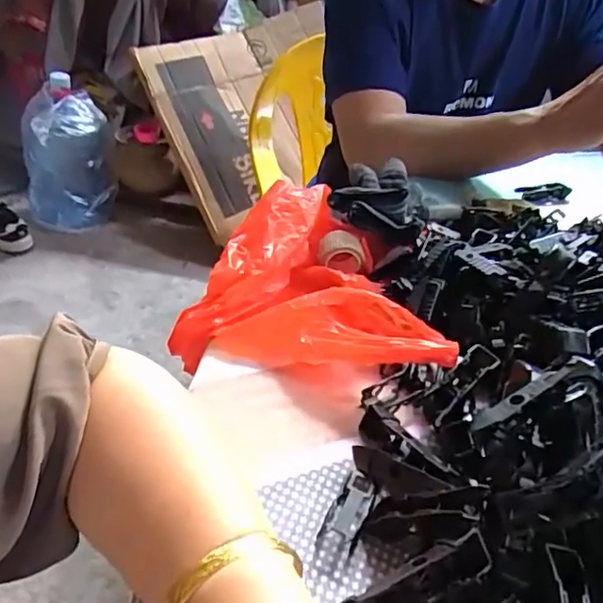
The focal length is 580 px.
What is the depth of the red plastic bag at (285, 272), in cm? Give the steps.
Edge pixels: (170, 352), (456, 343)
True size ≈ 21.1 cm
Apparent size = √((456 - 170)² + (352 - 343)²) = 286 px
Depth = focal length · true size / apparent size = 580 · 21.1 / 286 = 42.8 cm
